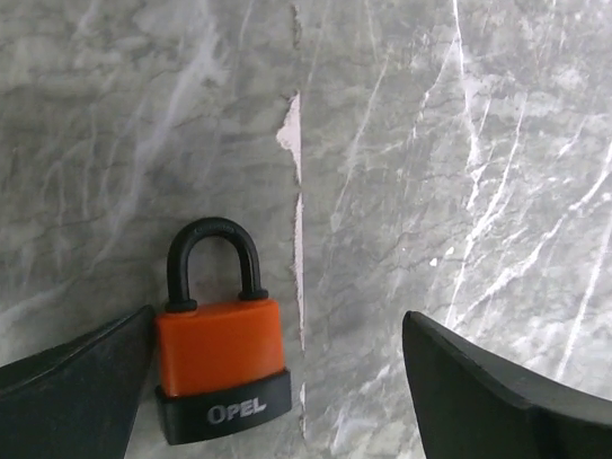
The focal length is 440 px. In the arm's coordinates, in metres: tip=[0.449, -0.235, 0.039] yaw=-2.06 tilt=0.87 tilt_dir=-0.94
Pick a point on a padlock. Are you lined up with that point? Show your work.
Padlock: at (224, 373)
Spot straight below the gripper: (269, 315)
Error right in the picture ≈ -0.018 m
Error up in the picture ≈ -0.017 m
Picture right, in the arm's axes = (cos(yaw), sin(yaw)) = (cos(-2.06), sin(-2.06)) = (-0.470, -0.883)
Picture up, in the arm's axes = (-sin(yaw), cos(yaw)) = (0.883, -0.470)
Move = error right × picture right + error up × picture up = -0.018 × (-0.470, -0.883) + (-0.017) × (0.883, -0.470) = (-0.007, 0.024) m
Target = tip + move = (0.449, -0.235) + (-0.007, 0.024) = (0.442, -0.211) m
Distance to move = √((-0.007)² + 0.024²) = 0.025 m
Lined up (within 0.02 m)? 0.025 ≥ 0.02, so no
